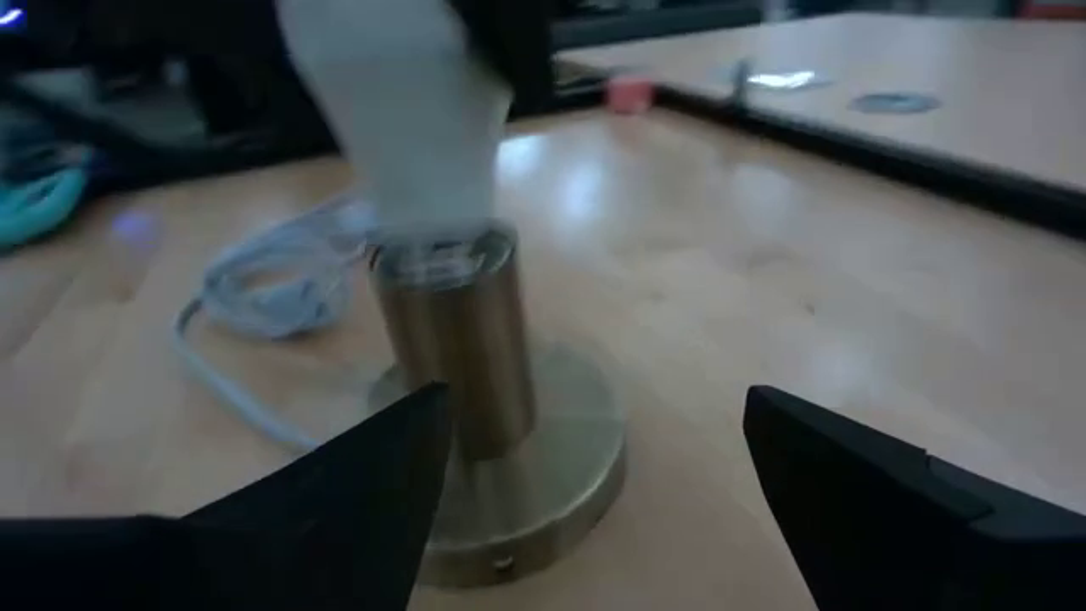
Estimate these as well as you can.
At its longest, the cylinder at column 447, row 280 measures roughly 3 in.
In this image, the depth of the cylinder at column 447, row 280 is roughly 6 in.
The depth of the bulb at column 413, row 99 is 5 in.
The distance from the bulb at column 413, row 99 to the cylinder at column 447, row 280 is 2 in.
